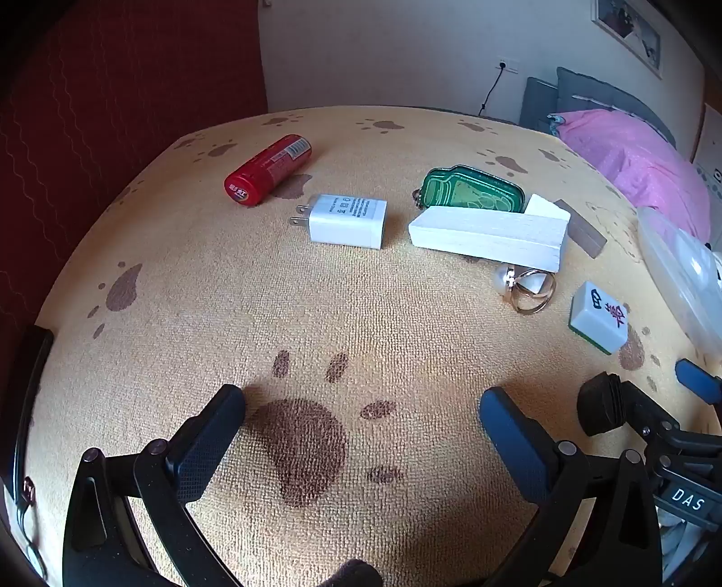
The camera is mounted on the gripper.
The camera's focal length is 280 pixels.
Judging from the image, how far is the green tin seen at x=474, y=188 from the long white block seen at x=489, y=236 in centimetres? 4.3 centimetres
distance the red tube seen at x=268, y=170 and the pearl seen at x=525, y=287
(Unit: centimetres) 20.1 centimetres
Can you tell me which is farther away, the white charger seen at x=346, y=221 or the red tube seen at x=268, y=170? The red tube
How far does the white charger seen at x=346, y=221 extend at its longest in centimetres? 4.4 centimetres
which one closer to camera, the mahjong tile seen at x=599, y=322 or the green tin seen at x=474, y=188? The mahjong tile
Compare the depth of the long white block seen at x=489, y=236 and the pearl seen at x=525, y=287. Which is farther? The pearl
